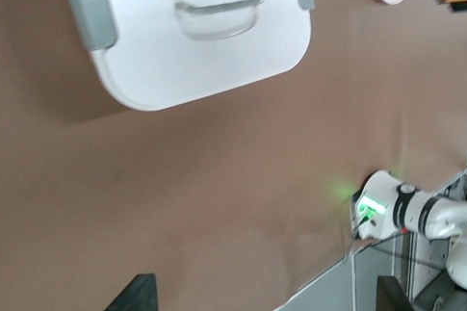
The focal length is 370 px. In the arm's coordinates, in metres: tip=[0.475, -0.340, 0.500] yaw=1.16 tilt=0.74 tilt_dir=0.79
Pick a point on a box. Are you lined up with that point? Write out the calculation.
Box: pixel (171, 64)
Going straight down, the gripper lands at: (54, 113)
Gap right in the picture ~ 0.117 m
Gap up in the picture ~ 0.069 m
Picture right, in the arm's axes = (cos(yaw), sin(yaw)) = (cos(1.16), sin(1.16)) = (0.399, 0.917)
Picture up, in the arm's axes = (-sin(yaw), cos(yaw)) = (-0.917, 0.399)
Move = gap right * picture right + gap up * picture up = 0.117 * (0.399, 0.917) + 0.069 * (-0.917, 0.399) = (-0.017, 0.135) m
Goal = tip + move = (0.475, -0.340) + (-0.017, 0.135) = (0.458, -0.205) m
Distance to move = sqrt((-0.017)**2 + 0.135**2) = 0.136 m
Lined up (within 0.02 m)? 0.136 >= 0.02, so no
